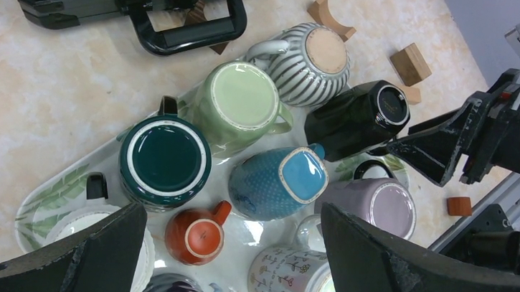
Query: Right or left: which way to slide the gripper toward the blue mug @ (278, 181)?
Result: Right!
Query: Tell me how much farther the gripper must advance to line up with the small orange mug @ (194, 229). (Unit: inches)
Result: Around 2.7 inches to go.
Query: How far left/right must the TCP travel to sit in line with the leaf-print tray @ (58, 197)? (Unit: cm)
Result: 17.9 centimetres left.
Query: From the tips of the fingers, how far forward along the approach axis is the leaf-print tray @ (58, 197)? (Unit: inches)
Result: 4.0 inches more.
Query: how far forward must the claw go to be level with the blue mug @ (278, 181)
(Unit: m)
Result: The blue mug @ (278, 181) is 0.099 metres ahead.
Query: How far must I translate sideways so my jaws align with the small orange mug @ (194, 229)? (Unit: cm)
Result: Something like 3.7 centimetres left.
